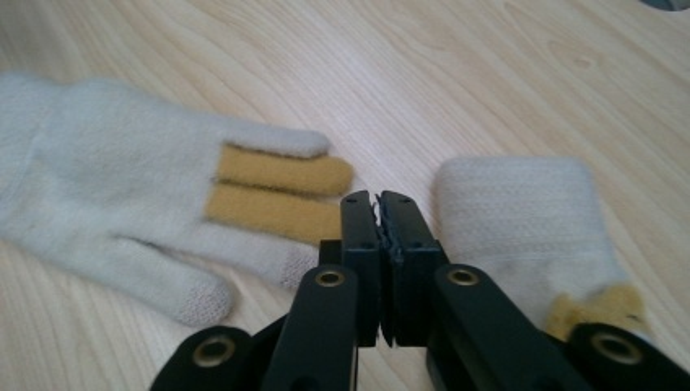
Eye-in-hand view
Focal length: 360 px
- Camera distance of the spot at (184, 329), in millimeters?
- 152 millimeters
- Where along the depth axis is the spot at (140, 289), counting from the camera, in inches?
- 6.0 inches
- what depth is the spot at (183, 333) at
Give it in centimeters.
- 15.1 centimeters
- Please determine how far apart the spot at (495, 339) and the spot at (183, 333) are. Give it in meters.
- 0.140 meters
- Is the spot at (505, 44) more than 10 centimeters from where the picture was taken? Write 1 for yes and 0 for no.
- 1
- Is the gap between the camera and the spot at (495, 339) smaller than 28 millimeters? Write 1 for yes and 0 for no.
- 0
